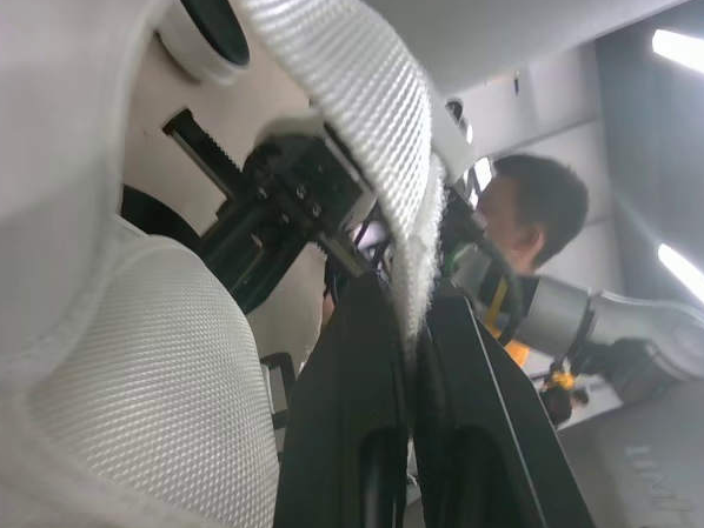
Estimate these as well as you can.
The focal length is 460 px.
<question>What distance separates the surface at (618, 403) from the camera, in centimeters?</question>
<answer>30.9 cm.</answer>
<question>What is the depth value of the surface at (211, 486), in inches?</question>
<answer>3.9 in.</answer>
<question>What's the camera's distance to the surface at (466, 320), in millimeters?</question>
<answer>68 mm.</answer>
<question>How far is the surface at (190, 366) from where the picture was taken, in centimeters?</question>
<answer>11.6 cm.</answer>
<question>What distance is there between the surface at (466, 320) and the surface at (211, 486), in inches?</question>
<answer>2.7 in.</answer>
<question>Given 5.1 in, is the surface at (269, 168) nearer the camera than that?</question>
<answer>No.</answer>
